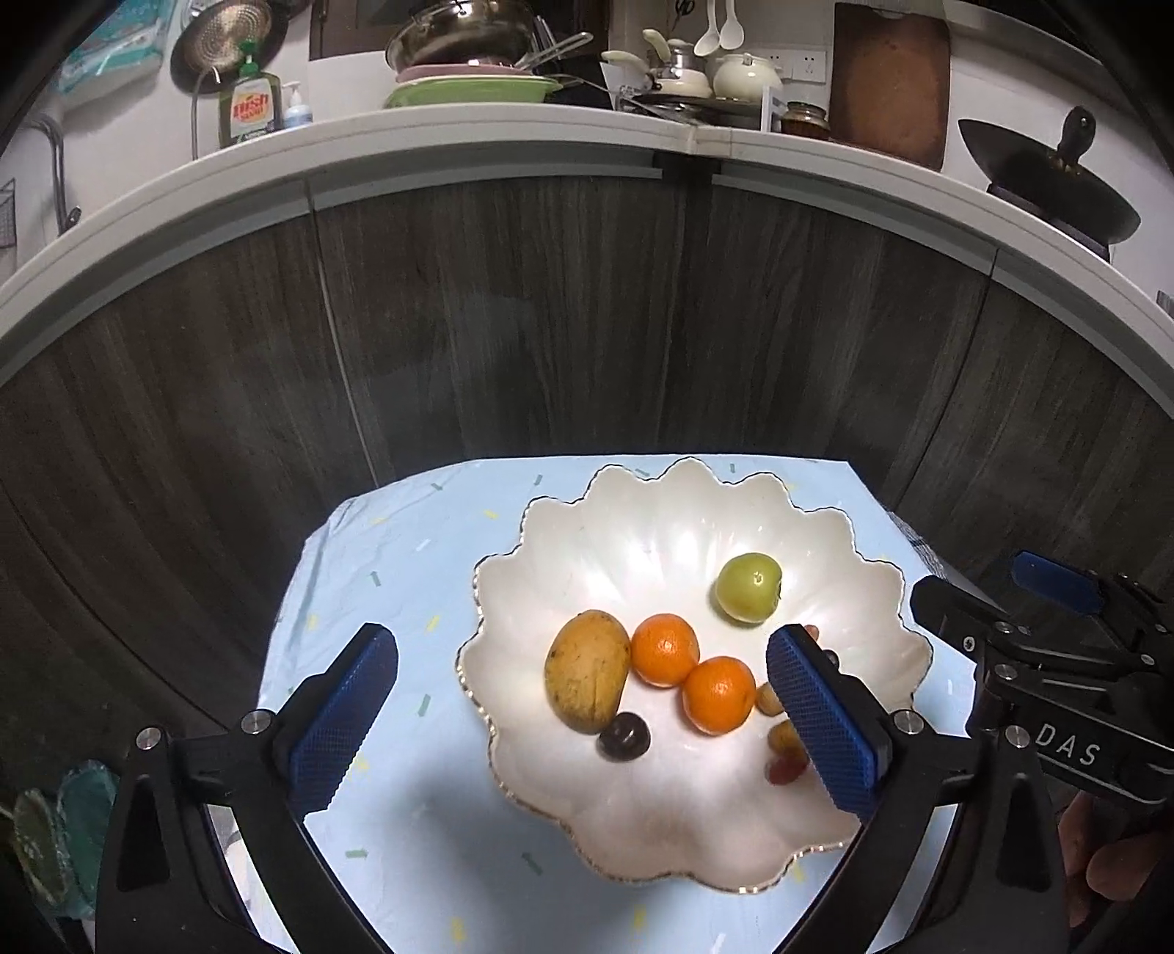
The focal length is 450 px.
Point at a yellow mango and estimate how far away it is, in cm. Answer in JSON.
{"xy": [587, 671], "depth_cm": 24.0}
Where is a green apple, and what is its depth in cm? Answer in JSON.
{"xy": [746, 586], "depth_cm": 27.8}
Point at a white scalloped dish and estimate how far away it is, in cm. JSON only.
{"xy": [844, 586], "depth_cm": 28.3}
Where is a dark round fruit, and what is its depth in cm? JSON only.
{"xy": [624, 737], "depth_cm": 22.0}
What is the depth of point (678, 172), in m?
0.450
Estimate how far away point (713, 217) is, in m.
0.467
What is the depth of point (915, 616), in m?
0.128
